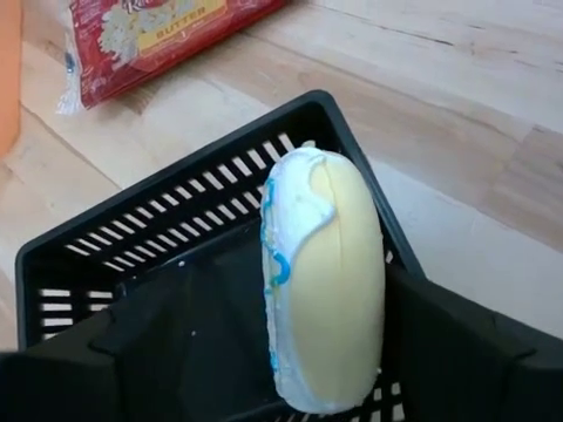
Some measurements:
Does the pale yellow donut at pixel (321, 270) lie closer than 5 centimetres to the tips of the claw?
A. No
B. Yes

B.

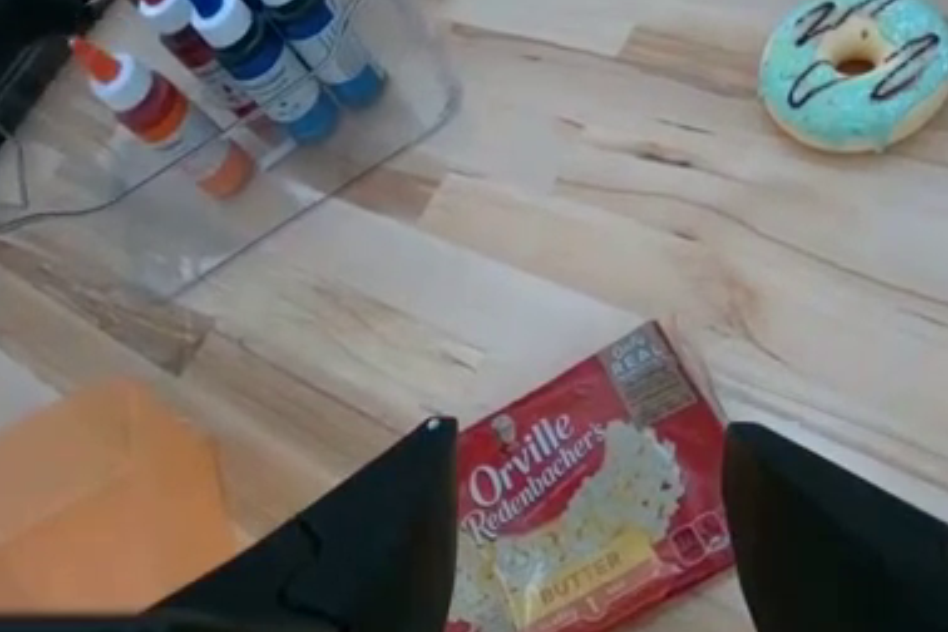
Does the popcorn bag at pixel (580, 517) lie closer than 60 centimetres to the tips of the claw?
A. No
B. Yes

B.

